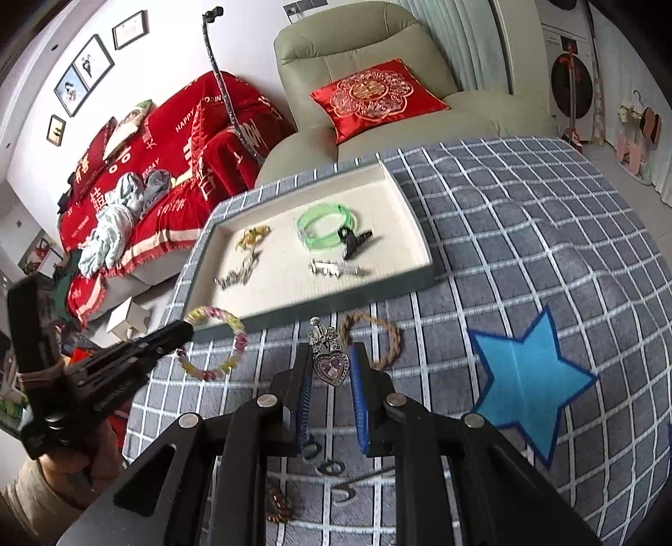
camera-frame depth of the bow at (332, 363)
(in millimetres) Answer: About 124 millimetres
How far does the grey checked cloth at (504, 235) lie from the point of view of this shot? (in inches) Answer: About 8.9 inches
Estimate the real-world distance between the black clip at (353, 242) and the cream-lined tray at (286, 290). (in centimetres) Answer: About 9.1 centimetres
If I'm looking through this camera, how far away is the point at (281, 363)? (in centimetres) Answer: About 23.7 centimetres
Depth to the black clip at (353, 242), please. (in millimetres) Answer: About 274 millimetres
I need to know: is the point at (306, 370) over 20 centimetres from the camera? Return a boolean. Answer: False
